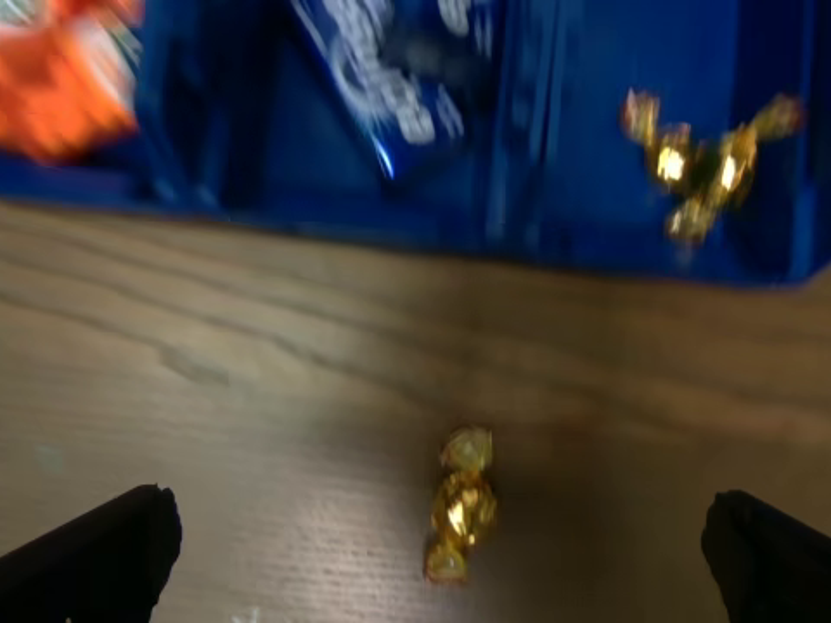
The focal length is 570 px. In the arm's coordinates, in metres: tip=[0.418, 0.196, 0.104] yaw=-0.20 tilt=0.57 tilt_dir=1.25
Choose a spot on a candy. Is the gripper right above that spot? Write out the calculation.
Candy: pixel (463, 507)
Where the gripper would land: (427, 418)
Error right in the image ≈ 0.013 m
Error up in the image ≈ -0.029 m
Image right, in the arm's axes = (cos(yaw), sin(yaw)) = (cos(-0.20), sin(-0.20)) = (0.980, -0.199)
Image up, in the arm's axes = (-sin(yaw), cos(yaw)) = (0.199, 0.980)
Move = error right × image right + error up × image up = 0.013 × (0.980, -0.199) + (-0.029) × (0.199, 0.980) = (0.007, -0.031) m
Goal = tip + move = (0.418, 0.196) + (0.007, -0.031) = (0.425, 0.165) m
Length of the move = √(0.007² + (-0.031)²) = 0.032 m
Lined up (within 0.02 m)? 0.032 ≥ 0.02, so no
